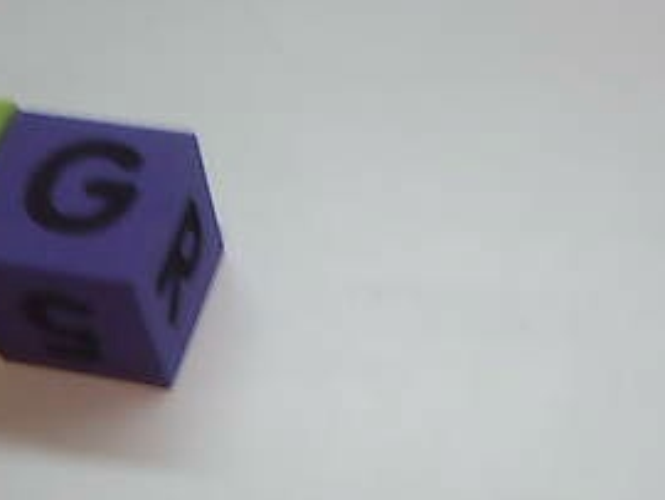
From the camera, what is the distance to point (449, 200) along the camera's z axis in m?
0.340

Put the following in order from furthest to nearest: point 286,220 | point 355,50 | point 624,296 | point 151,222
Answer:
point 355,50 → point 286,220 → point 624,296 → point 151,222

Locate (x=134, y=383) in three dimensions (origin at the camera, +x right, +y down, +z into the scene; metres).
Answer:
(-0.055, 0.037, 0.307)

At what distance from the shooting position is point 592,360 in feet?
0.989

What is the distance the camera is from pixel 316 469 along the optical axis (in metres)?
0.287

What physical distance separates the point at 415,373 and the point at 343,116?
0.329 feet

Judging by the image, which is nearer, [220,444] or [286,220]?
[220,444]

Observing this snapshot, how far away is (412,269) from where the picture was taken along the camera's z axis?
1.066 ft

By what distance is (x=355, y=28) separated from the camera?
0.391 m

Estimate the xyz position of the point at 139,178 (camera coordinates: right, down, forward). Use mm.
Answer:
(-49, -18, 286)

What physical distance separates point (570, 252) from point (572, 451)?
0.065 m

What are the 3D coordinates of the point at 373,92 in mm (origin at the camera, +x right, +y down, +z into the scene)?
(13, -51, 371)

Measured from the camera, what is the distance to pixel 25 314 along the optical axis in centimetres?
28.9

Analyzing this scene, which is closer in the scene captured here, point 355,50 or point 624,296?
point 624,296

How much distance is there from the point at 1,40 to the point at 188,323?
0.488 ft

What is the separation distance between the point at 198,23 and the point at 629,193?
160 millimetres

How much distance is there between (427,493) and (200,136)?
14.5 centimetres

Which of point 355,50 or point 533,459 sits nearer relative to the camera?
point 533,459

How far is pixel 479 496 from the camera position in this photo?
0.279m

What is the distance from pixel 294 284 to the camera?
32.5 cm

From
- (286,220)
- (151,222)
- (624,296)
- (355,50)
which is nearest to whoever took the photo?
(151,222)

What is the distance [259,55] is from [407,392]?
14.2cm

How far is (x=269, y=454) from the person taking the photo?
0.290 m
